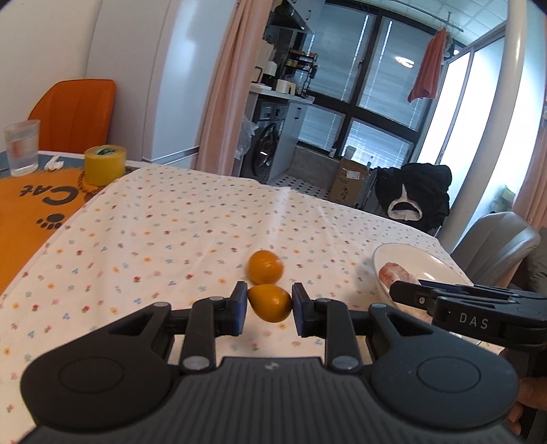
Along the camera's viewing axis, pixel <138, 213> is 1 foot out.
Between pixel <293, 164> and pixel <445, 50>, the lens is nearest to pixel <445, 50>.
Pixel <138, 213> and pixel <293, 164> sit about 9 feet from each other.
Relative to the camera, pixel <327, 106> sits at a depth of 8 feet.
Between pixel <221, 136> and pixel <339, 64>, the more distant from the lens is pixel <339, 64>.
